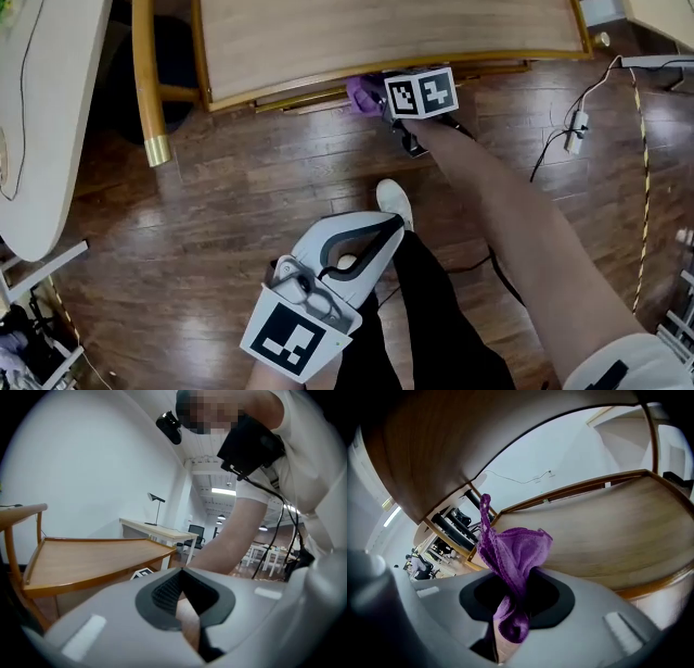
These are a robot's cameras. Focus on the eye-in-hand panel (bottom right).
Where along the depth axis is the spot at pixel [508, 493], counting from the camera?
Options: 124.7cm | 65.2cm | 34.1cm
124.7cm

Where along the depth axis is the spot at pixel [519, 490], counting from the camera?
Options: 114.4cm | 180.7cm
114.4cm

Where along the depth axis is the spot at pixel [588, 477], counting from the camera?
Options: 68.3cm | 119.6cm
68.3cm

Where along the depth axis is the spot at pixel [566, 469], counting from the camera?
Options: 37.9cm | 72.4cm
72.4cm

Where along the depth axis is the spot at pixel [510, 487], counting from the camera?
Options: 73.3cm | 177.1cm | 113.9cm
113.9cm

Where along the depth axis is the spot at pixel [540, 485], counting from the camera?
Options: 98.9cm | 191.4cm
98.9cm

